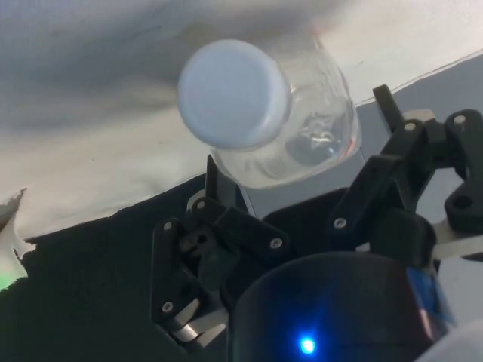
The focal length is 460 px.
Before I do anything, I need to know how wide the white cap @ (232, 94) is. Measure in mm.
34 mm
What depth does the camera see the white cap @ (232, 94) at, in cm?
13.4 cm
